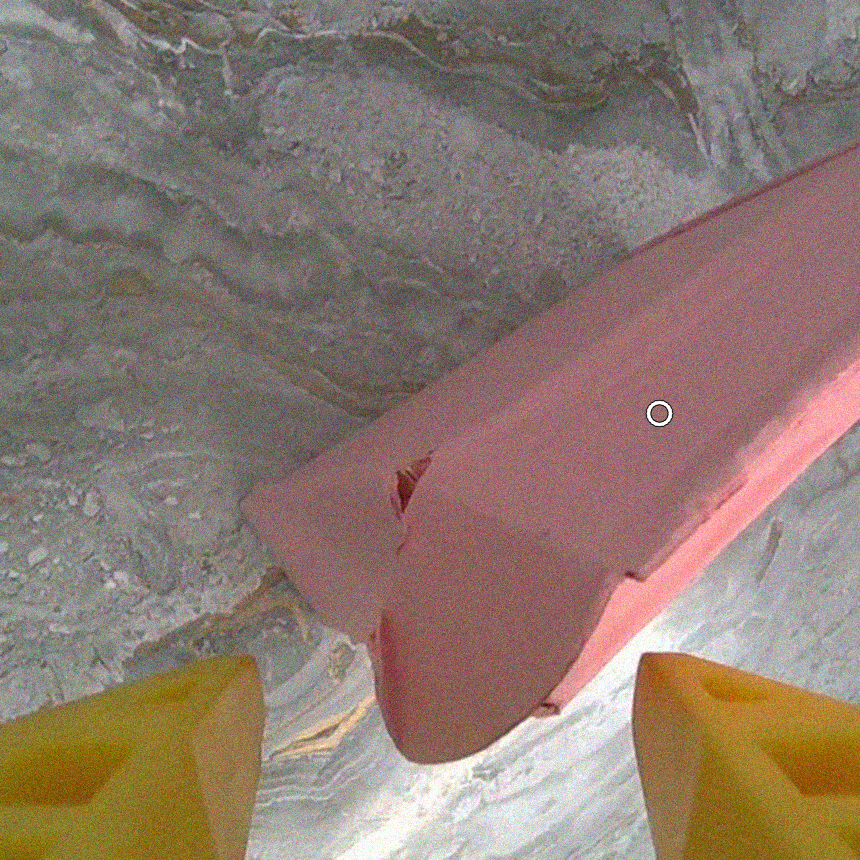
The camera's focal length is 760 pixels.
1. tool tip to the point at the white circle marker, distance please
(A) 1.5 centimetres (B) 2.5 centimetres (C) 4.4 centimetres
(C) 4.4 centimetres
